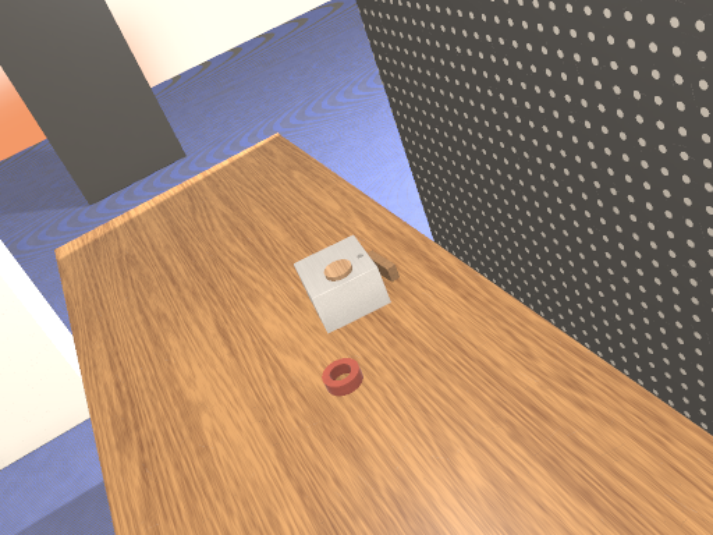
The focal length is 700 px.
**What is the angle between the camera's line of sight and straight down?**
57°

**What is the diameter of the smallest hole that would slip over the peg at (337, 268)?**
44 mm

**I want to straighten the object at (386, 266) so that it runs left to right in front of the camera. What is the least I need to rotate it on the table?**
57°

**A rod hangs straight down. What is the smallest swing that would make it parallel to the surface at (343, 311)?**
0°

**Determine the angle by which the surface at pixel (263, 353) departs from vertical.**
90°

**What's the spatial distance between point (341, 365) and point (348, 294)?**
122 mm

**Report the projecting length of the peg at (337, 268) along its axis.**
8 mm

